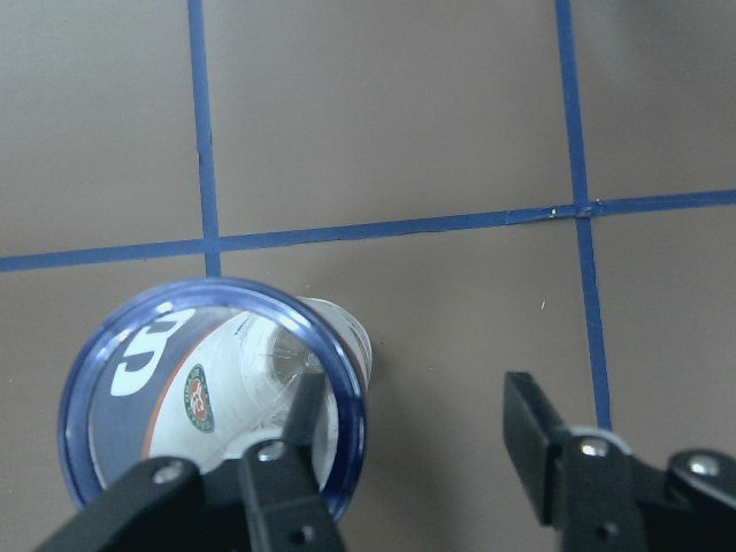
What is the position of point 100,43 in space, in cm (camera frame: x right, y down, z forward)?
(-18.4, -15.4, 35.7)

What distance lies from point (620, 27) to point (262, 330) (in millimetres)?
322

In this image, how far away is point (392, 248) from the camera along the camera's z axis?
34.7cm

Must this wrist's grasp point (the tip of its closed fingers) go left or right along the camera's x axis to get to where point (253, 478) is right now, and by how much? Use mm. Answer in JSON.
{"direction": "left", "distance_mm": 35}

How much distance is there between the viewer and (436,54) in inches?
13.99

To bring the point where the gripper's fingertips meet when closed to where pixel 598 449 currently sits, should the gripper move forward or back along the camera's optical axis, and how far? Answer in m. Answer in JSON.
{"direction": "back", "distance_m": 0.047}

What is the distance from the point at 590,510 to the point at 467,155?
0.955 feet

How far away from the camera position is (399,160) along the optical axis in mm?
351

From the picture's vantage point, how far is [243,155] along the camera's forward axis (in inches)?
13.83

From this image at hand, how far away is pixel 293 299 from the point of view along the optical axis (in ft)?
0.528

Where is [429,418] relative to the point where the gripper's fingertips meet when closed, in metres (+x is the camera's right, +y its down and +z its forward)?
(0.021, 0.052, 0.181)

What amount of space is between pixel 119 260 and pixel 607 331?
31.7 centimetres

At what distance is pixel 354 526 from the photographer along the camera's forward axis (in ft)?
1.101

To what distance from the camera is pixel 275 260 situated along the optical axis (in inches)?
13.63

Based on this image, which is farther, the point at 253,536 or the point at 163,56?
the point at 163,56

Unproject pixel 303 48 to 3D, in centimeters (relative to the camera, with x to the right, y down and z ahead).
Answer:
(-4.9, -14.9, 35.6)

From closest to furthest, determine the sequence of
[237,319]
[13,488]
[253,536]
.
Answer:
[253,536], [237,319], [13,488]

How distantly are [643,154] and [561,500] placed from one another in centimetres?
31.4

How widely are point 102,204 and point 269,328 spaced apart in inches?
8.93

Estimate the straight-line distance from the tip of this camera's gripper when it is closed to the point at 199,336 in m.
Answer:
0.076

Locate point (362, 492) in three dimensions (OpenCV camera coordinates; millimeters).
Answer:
(-9, 137, 338)

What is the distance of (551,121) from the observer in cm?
35.2

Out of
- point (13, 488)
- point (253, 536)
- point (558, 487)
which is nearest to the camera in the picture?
point (253, 536)

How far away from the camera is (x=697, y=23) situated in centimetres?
35.7

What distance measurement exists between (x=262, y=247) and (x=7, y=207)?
0.169 metres

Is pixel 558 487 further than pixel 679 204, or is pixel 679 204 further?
pixel 679 204

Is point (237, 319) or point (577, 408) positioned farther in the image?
point (577, 408)
